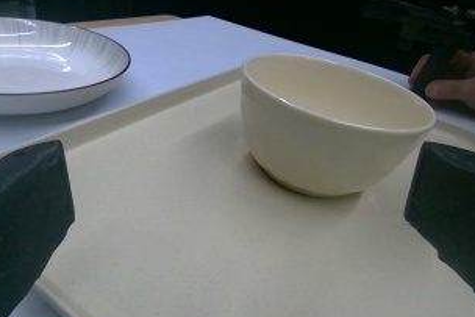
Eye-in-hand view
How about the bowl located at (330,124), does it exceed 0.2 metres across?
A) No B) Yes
A
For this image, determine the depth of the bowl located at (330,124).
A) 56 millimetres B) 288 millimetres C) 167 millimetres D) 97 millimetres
C
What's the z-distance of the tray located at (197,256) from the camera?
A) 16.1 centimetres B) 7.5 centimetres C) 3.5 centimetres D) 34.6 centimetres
A
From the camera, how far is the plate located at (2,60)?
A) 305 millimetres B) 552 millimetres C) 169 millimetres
A
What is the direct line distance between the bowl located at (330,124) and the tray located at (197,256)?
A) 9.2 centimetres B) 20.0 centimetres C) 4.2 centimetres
A
